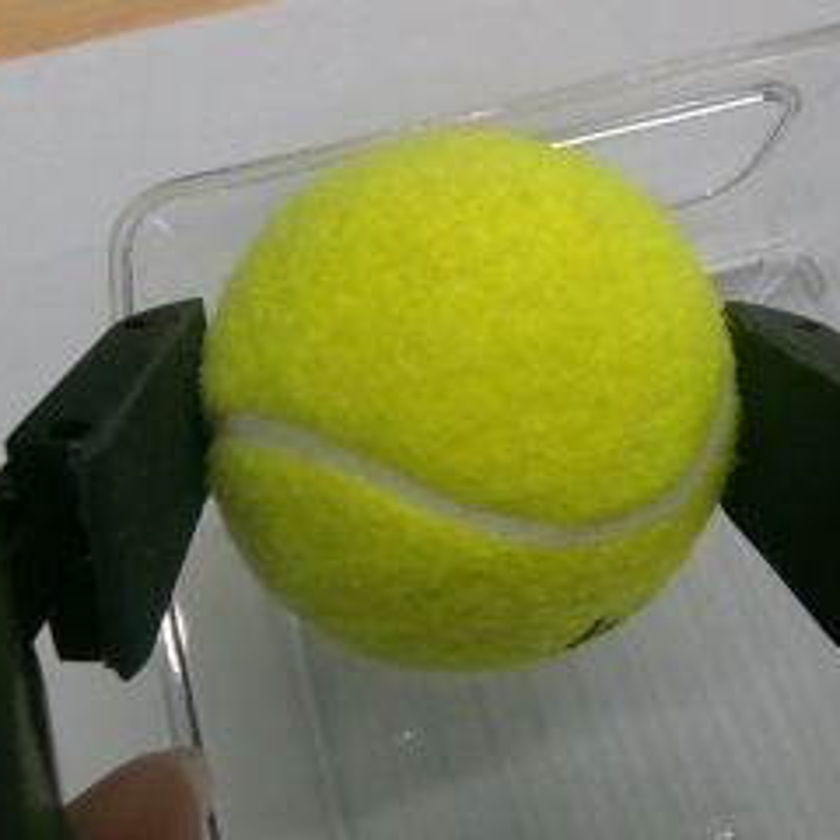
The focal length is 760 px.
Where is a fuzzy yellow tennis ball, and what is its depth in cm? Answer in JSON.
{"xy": [467, 393], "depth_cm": 7.7}
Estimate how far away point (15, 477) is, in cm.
7.4
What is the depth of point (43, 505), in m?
0.07
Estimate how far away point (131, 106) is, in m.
0.23
